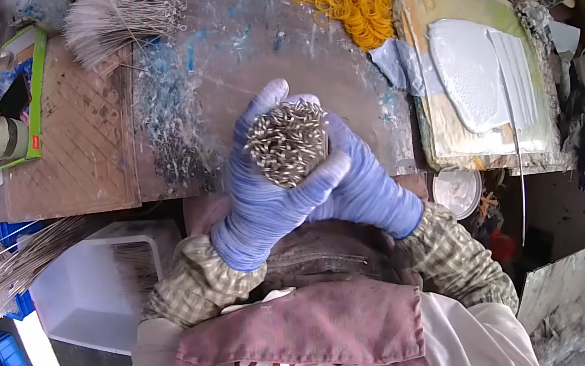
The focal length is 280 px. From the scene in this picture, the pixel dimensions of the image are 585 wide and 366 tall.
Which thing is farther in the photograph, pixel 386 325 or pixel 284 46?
pixel 284 46

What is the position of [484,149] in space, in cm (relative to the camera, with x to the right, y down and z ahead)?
(33.9, -6.3, 41.2)

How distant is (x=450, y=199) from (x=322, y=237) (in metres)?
0.540

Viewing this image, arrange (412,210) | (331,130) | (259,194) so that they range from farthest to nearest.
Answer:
(412,210) → (331,130) → (259,194)

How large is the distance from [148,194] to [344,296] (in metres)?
0.336

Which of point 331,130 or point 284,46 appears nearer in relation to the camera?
point 331,130

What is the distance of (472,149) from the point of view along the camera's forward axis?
0.411 m

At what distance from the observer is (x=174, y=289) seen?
0.283 m

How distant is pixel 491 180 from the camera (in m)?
0.900

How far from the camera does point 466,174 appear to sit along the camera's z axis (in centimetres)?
77.7

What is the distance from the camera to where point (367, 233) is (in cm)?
48.3

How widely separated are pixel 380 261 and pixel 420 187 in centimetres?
18.0

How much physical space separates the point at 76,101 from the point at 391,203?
54.2 cm

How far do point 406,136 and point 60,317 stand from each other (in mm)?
1303

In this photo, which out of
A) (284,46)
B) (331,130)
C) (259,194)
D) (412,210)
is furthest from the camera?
(284,46)

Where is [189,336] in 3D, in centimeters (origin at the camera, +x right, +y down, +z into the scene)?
(-10.6, 16.2, 25.3)

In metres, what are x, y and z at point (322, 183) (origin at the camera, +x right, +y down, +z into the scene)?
(0.023, 0.000, 0.221)

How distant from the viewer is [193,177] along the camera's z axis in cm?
41.9

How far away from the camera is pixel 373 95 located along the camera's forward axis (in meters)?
0.426

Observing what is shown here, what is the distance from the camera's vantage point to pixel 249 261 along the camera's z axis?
0.881 feet

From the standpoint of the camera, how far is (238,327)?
0.253m

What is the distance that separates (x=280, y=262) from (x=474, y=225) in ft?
2.696
